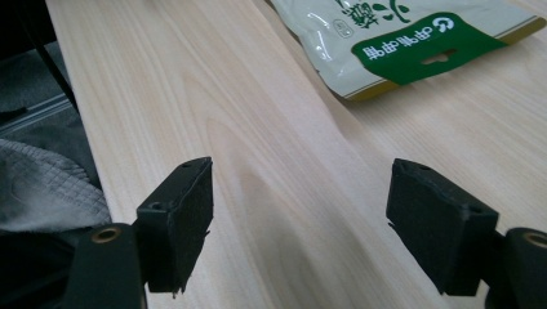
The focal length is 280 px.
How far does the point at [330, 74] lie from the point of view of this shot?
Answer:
About 17.3cm
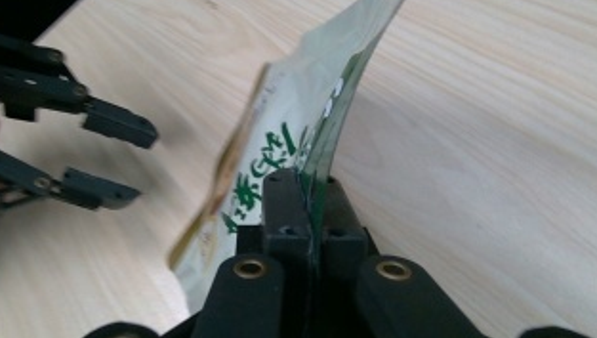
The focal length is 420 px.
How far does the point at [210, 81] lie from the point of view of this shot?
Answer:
About 28.2cm
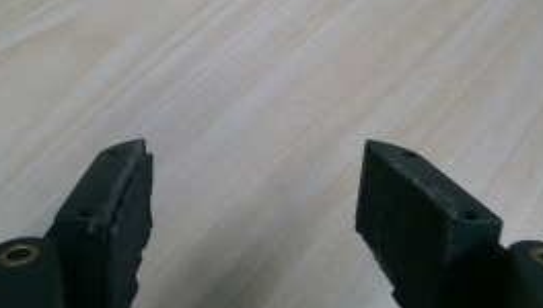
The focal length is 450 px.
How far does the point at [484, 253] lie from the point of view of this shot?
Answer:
About 7.6cm
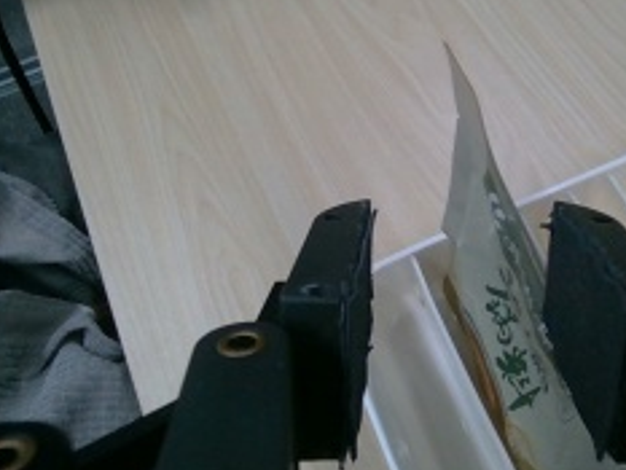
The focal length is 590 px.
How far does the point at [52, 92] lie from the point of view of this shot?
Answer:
About 44.2cm
